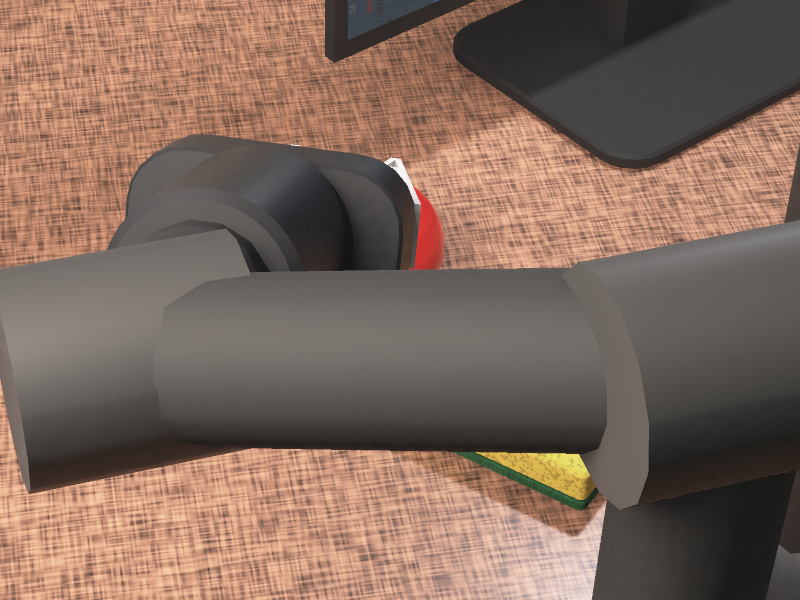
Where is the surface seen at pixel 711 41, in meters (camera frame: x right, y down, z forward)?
(0.192, -0.159, 1.297)

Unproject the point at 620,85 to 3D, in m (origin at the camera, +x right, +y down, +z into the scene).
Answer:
(0.132, -0.128, 1.258)

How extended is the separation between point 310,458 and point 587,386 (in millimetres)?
564

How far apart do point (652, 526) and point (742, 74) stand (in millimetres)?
810

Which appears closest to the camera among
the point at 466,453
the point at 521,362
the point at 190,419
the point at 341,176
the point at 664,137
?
the point at 521,362

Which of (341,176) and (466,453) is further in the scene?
(466,453)

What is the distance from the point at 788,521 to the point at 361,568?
1.045 feet

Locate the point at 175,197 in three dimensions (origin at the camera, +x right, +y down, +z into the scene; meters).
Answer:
(-0.064, -0.029, 0.598)

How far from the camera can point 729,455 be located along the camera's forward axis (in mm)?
461

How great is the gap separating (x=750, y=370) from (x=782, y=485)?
4.7 centimetres

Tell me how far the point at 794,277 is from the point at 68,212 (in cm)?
75.7

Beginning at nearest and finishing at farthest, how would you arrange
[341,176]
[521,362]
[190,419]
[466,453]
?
[521,362] < [190,419] < [341,176] < [466,453]

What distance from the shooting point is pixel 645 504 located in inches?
19.49

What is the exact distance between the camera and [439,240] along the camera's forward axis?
1.085 meters

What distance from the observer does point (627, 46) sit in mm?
1290

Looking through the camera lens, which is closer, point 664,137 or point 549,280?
point 549,280

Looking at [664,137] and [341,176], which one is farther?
[664,137]

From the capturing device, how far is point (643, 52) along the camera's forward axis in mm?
1286

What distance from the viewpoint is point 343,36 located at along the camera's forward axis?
43.44 inches

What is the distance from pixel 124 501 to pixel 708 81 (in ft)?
1.537

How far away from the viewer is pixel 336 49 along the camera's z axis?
1105 millimetres

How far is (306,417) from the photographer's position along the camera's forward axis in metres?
0.501

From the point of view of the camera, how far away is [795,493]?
68.8cm
